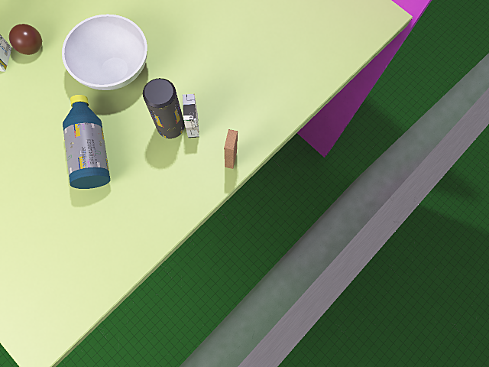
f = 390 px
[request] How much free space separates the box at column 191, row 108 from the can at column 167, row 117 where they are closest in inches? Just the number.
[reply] 0.2
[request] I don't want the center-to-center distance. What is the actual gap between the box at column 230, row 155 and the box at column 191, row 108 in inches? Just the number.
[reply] 2.4
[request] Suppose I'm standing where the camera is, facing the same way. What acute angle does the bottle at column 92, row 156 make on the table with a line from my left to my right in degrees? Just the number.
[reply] 77
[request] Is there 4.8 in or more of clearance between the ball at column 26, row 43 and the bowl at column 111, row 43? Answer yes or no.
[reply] no
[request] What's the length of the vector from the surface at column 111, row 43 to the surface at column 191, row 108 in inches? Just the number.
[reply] 9.7
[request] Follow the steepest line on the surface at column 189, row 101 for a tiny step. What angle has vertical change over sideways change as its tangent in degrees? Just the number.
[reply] 0
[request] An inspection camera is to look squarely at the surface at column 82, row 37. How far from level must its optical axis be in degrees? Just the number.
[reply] 27
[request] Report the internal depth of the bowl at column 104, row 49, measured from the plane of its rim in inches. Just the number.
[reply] 2.5
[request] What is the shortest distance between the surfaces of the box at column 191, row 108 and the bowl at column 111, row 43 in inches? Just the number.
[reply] 3.9
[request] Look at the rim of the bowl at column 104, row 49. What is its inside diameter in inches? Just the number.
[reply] 5.7
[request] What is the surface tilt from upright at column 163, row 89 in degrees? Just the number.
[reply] 90
